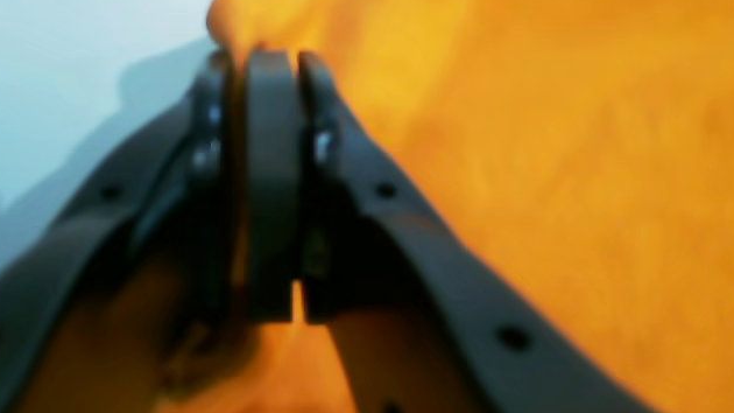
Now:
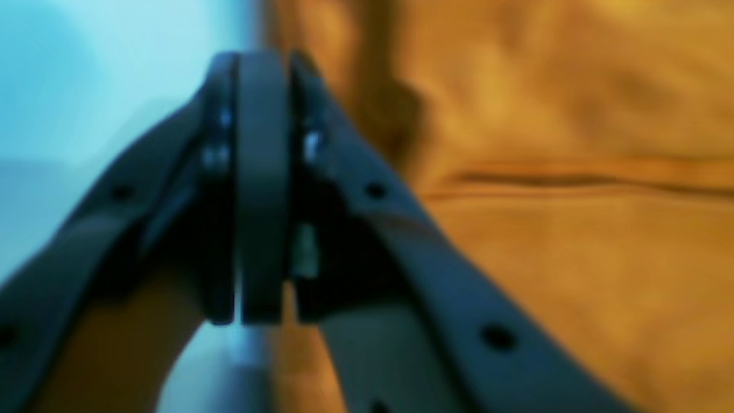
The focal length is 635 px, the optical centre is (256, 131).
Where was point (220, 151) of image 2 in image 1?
on the gripper
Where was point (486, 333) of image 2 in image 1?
on the gripper
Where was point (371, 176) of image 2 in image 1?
on the gripper
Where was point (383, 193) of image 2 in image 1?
on the gripper
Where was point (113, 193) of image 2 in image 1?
on the gripper
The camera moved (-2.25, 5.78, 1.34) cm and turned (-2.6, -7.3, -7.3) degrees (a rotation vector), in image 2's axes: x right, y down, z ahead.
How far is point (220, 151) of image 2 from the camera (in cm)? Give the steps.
In image 1: it moves with the camera, so can't triangulate
Estimated depth ≈ 9.7 cm
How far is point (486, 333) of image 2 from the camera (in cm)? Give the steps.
In image 1: it moves with the camera, so can't triangulate
Estimated depth ≈ 6.4 cm
